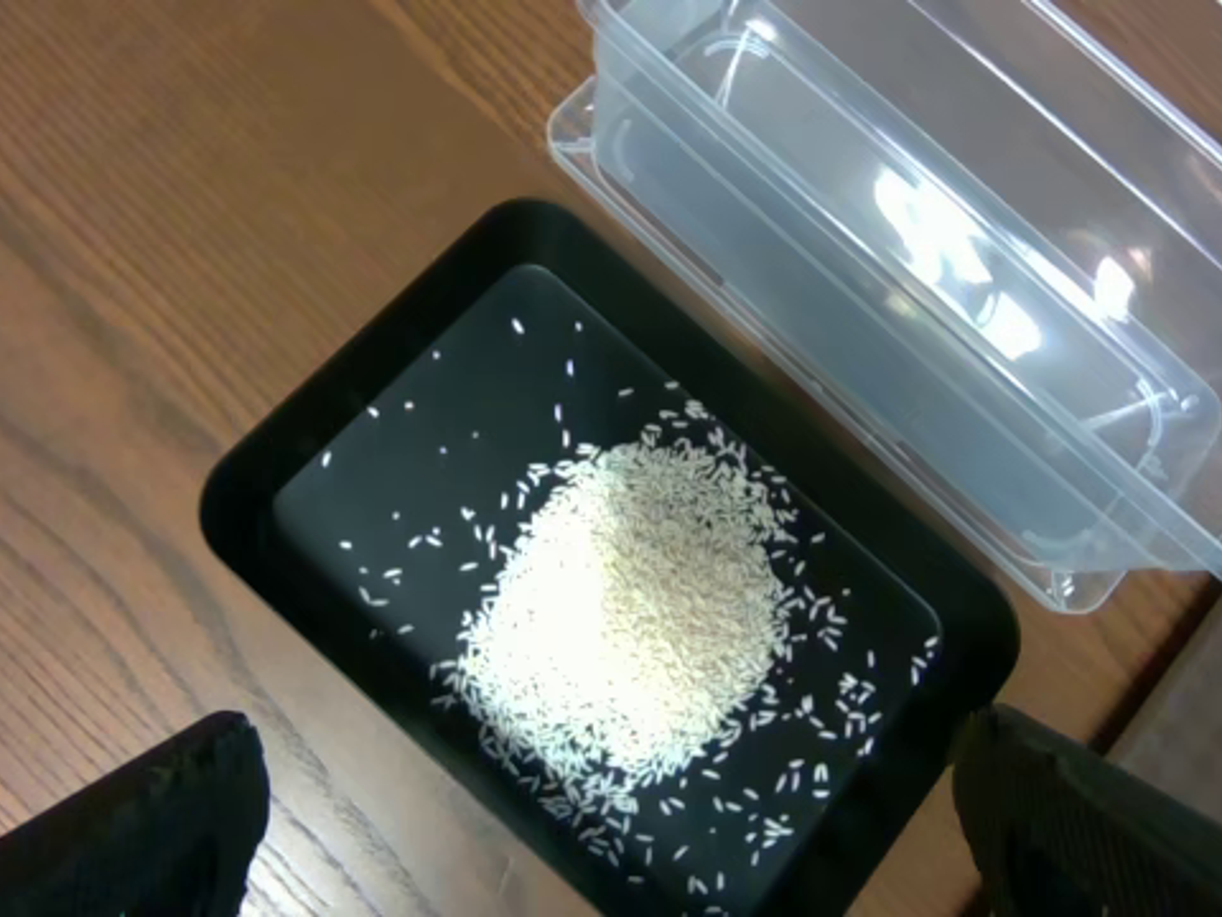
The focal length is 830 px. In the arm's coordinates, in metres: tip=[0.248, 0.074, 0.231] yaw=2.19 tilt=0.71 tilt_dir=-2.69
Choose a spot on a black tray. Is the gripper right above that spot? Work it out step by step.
Black tray: pixel (431, 459)
Where the gripper would land: (512, 691)
Gap right in the image ~ -0.035 m
Gap up in the image ~ 0.092 m
Image right, in the arm's axes = (cos(yaw), sin(yaw)) = (cos(2.19), sin(2.19)) = (-0.580, 0.814)
Image up, in the arm's axes = (-sin(yaw), cos(yaw)) = (-0.814, -0.580)
Move = gap right * image right + gap up * image up = -0.035 * (-0.580, 0.814) + 0.092 * (-0.814, -0.580) = (-0.055, -0.082) m
Target = tip + move = (0.248, 0.074) + (-0.055, -0.082) = (0.193, -0.008) m
Length of the move = sqrt((-0.055)**2 + (-0.082)**2) = 0.099 m
Lined up (within 0.02 m)? 0.099 >= 0.02, so no
